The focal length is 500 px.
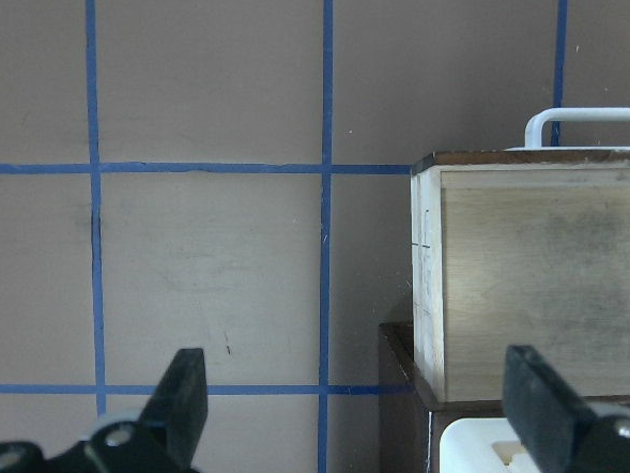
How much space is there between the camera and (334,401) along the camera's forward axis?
0.534 meters

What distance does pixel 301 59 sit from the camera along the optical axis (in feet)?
1.646

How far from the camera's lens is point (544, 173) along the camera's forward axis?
0.364 m

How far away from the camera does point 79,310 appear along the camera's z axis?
1.713 ft

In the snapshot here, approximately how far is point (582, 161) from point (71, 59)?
1.548 feet

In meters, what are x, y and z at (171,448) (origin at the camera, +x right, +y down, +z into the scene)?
(-0.032, 0.047, 0.112)

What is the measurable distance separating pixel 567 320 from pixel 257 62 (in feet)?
1.215

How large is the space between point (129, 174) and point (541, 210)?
0.389m

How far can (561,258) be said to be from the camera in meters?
0.401

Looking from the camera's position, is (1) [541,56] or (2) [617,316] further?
(1) [541,56]

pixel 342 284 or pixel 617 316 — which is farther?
pixel 342 284

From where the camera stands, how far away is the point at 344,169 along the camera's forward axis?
1.680ft

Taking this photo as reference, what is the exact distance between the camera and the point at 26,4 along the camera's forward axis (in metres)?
0.493

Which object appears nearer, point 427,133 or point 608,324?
point 608,324

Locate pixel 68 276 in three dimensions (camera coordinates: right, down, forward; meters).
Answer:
(-0.254, 0.041, 0.519)

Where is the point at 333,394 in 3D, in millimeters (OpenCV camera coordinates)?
(19, 168, 534)

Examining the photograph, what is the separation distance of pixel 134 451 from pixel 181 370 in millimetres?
35

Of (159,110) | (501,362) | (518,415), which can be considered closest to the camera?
(518,415)

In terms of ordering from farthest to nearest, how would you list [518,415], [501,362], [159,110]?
[159,110] → [501,362] → [518,415]

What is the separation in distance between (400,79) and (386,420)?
0.338 metres

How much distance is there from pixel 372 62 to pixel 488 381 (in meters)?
0.320

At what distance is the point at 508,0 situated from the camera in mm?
499

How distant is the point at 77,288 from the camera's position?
0.520m
